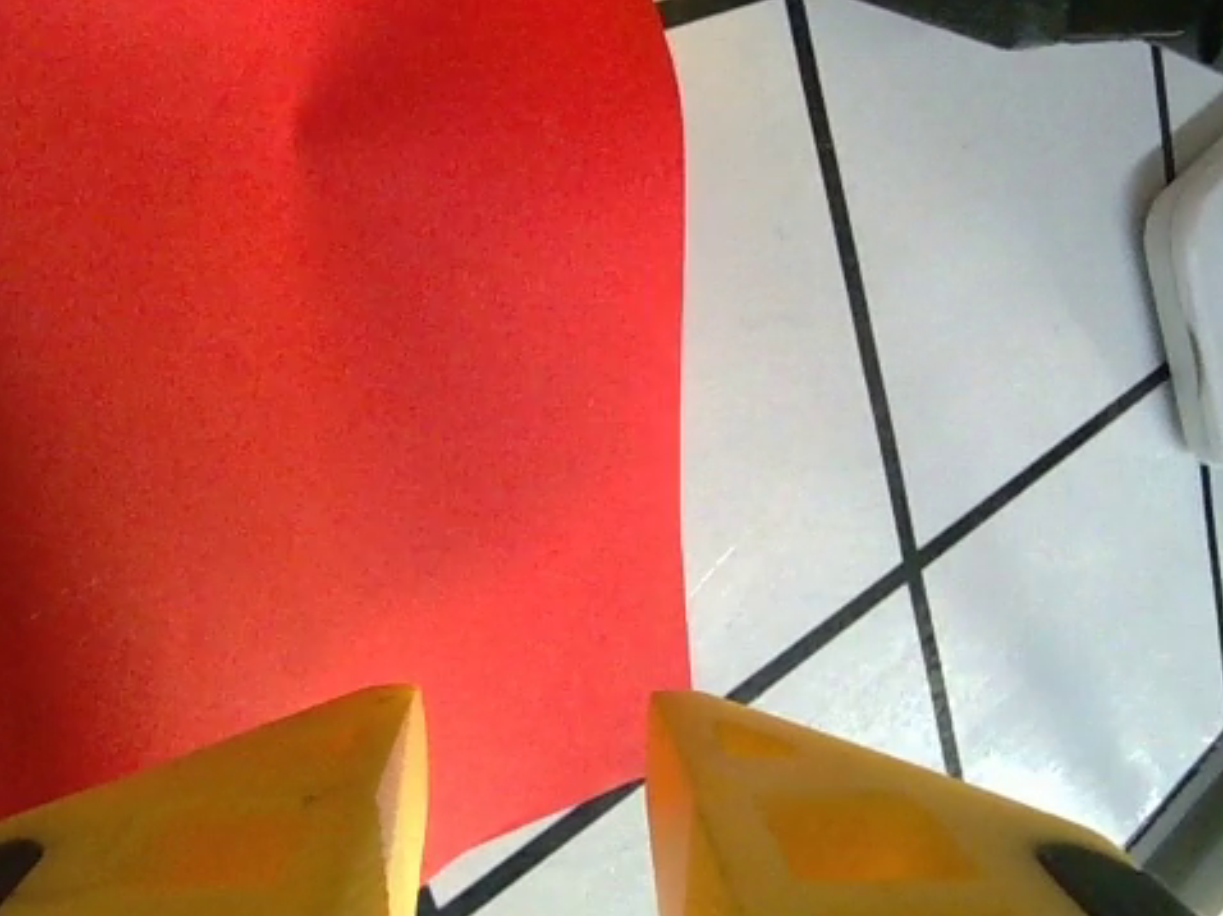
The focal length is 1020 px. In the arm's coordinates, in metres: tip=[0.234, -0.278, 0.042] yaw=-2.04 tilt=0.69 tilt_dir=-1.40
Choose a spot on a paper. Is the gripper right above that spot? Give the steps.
Paper: at (264, 262)
Spot straight below the gripper: (376, 637)
Gap right in the image ≈ -0.014 m
Gap up in the image ≈ 0.045 m
Image right, in the arm's axes = (cos(yaw), sin(yaw)) = (cos(-2.04), sin(-2.04)) = (-0.452, -0.892)
Image up, in the arm's axes = (-sin(yaw), cos(yaw)) = (0.892, -0.452)
Move = gap right · image right + gap up · image up = -0.014 · (-0.452, -0.892) + 0.045 · (0.892, -0.452) = (0.046, -0.008) m
New position = tip + move = (0.234, -0.278) + (0.046, -0.008) = (0.280, -0.286) m
Distance to move = √(0.046² + (-0.008)²) = 0.047 m
Lined up (within 0.02 m)? 0.047 ≥ 0.02, so no
